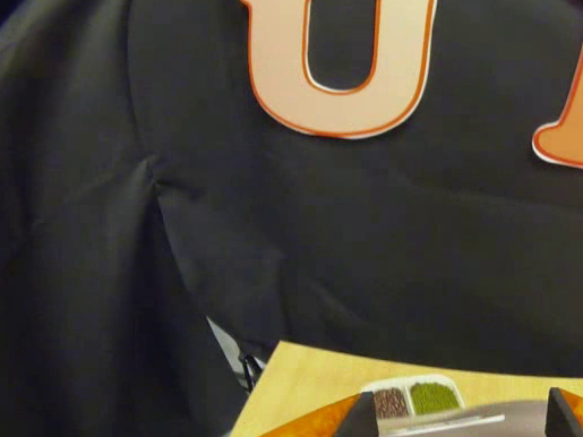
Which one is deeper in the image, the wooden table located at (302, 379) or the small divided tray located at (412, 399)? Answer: The wooden table.
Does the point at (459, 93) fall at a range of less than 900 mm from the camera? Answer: Yes.
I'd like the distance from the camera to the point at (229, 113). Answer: Approximately 604 mm.
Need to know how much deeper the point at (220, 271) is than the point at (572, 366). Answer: Approximately 370 mm.
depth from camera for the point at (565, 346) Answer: Approximately 447 mm.
